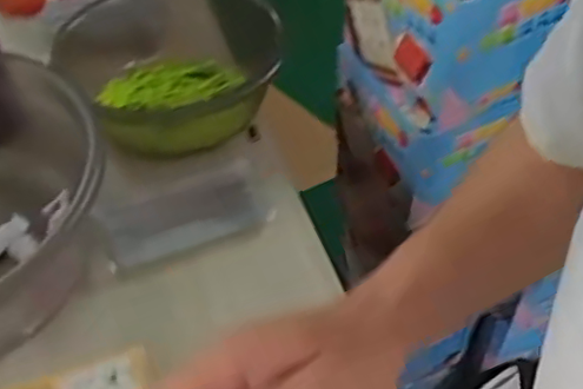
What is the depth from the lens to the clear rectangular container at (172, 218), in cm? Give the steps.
Edge pixels: (98, 240), (262, 186)
Physical size parallel to the image plane: about 15.0 cm
Size in the image = sqrt((262 - 98)^2 + (240 - 186)^2) = 173 px
Focal length: about 670 px
Distance = focal length * physical size / size in the image = 670 * 15.0 / 173 = 58.1 cm
